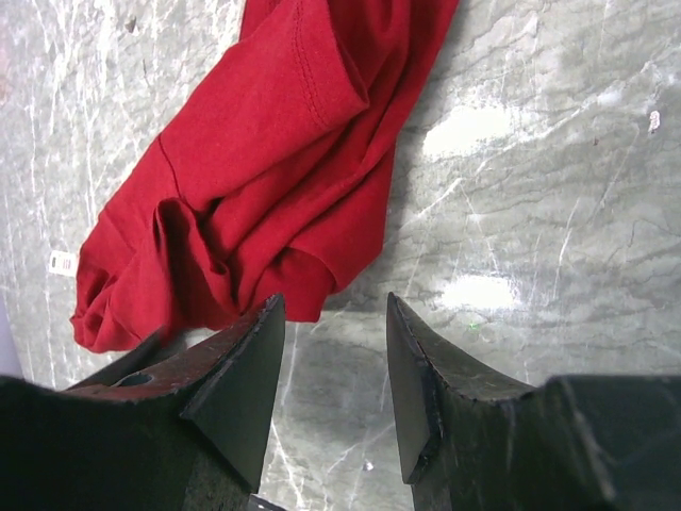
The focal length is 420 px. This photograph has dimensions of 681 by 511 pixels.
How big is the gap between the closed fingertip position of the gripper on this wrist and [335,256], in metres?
0.080

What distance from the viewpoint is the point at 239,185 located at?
0.768ft

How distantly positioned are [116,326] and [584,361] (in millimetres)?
385

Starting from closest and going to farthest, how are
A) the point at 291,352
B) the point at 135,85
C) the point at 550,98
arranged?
1. the point at 550,98
2. the point at 291,352
3. the point at 135,85

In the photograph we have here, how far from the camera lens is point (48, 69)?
0.427 m

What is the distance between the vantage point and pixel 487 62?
19.7cm

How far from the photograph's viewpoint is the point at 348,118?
0.186 metres

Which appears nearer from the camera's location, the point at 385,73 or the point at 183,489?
the point at 183,489

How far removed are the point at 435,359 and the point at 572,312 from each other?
142 mm

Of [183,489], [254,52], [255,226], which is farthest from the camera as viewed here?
[255,226]

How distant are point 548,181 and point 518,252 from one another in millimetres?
37

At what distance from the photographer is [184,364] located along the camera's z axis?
0.280 ft

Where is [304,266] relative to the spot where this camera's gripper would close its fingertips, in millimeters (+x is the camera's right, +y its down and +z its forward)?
(-20, -11, 87)

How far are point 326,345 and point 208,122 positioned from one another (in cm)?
16.3

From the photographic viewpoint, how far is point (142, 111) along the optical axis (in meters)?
0.353

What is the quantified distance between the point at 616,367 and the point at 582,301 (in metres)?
0.034

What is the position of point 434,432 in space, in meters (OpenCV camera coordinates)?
(0.013, 0.027, 0.063)

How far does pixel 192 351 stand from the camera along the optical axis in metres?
0.092

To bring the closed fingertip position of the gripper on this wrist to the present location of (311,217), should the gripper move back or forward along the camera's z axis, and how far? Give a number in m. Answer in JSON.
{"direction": "forward", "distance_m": 0.076}

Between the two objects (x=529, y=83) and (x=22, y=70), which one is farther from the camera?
(x=22, y=70)

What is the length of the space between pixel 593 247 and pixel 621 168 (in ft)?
0.118

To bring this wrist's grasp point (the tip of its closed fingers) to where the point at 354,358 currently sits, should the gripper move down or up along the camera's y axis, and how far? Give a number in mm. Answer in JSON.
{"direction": "down", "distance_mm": 51}

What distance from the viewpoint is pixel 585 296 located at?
7.65 inches

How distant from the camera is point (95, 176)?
1.373ft

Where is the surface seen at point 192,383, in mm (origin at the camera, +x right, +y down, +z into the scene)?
(-27, 23, 72)

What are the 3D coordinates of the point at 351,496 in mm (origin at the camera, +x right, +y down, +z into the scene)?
(2, 181, 310)

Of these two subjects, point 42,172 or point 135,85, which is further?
point 42,172
